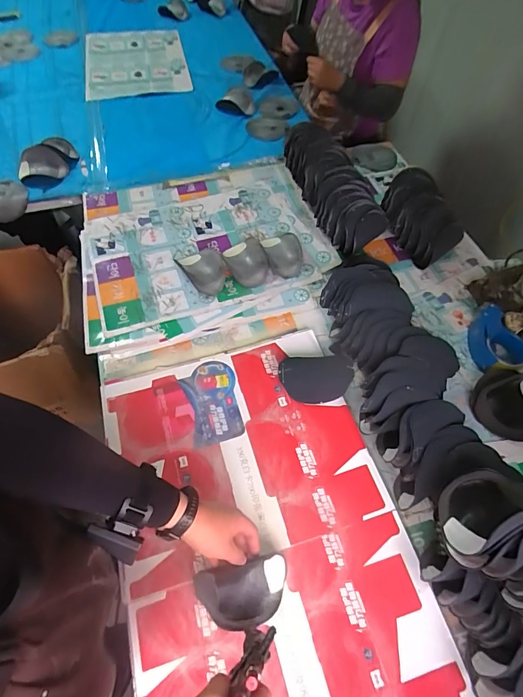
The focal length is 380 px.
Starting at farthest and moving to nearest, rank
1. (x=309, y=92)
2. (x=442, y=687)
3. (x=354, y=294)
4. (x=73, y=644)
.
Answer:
(x=309, y=92)
(x=354, y=294)
(x=442, y=687)
(x=73, y=644)

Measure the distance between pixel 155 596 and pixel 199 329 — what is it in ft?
1.688

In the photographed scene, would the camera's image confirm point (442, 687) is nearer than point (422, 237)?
Yes

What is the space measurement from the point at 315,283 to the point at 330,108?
3.642 feet

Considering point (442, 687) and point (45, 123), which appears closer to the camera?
point (442, 687)

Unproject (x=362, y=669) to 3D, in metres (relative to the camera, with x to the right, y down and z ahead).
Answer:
(0.150, 0.477, 0.564)

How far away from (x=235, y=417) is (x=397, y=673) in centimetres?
46.8

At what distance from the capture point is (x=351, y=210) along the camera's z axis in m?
0.958

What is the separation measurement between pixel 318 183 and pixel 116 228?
1.841 feet

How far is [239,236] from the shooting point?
1.024 metres

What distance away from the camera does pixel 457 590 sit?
57.8 cm

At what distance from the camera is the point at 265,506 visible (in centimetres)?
67.1

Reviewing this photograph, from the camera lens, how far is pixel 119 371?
2.648 feet

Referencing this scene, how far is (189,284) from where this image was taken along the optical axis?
928 millimetres

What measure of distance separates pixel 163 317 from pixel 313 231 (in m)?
0.485

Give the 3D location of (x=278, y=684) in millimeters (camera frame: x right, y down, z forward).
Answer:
(25, 495, 558)

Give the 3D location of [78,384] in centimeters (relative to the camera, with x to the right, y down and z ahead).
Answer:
(-49.5, 9.9, 101.6)

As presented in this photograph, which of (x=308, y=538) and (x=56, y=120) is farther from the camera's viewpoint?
(x=56, y=120)

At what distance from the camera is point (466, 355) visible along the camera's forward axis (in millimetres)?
867

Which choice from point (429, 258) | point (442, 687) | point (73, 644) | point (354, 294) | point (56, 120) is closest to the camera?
point (73, 644)

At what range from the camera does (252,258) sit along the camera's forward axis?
94.6cm

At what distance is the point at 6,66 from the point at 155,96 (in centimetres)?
77.9

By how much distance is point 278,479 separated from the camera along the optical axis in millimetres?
697
